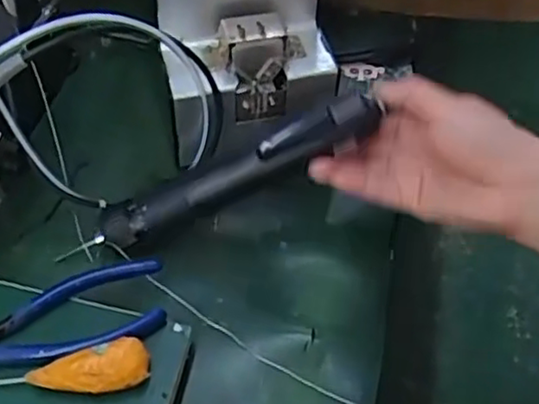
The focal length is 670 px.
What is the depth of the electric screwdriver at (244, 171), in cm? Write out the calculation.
Edge pixels: (104, 239), (379, 104)
Physical span across the view ≈ 20.3 cm
Span in pixels = sqrt((379 - 104)^2 + (239 - 104)^2) = 306 px
Depth = focal length * physical span / span in pixels = 670 * 20.3 / 306 = 44.4 cm
